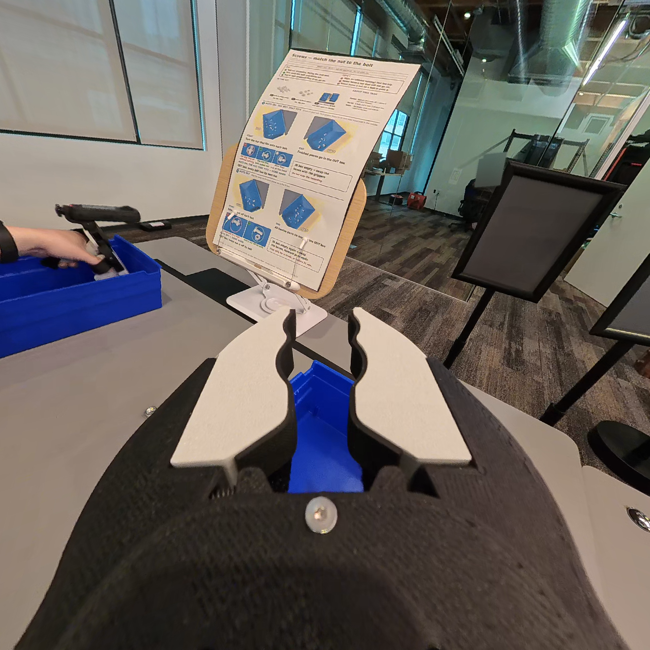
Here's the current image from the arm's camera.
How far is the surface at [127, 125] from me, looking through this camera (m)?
2.498 m.
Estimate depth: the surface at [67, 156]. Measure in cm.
221.7 cm.
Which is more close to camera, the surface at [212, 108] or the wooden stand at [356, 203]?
The wooden stand at [356, 203].
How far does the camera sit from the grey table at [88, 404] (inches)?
16.0 in.
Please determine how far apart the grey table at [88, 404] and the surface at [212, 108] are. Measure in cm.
368.1 cm.
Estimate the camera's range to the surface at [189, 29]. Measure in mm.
2576 mm.
